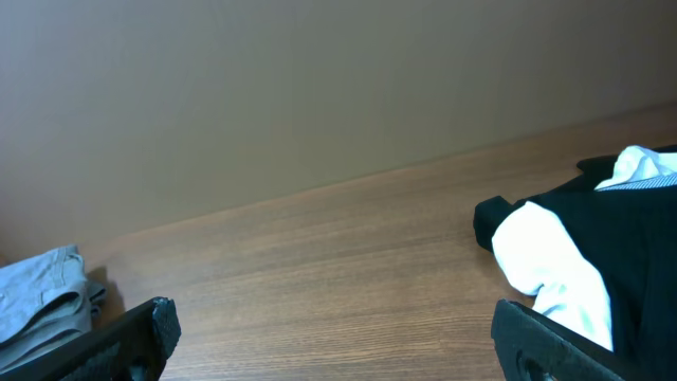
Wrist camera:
Q1. The white garment @ <548, 271> sideways from the fingers: how far? (Unit: centimetres) No need to be exact. Answer in JSON. Use signs: + is right.
A1. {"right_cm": 18}

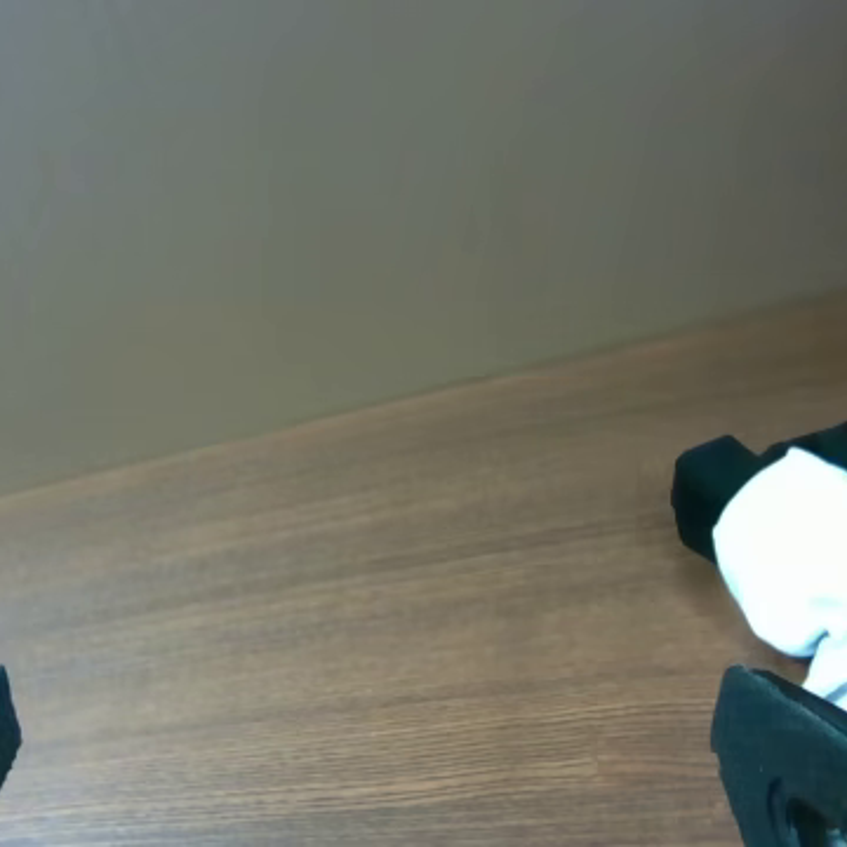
Q2. The white garment @ <838, 603> sideways from the fingers: how far? (Unit: centimetres) No need to be exact. Answer in JSON. Count right as positive.
A2. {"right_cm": 18}

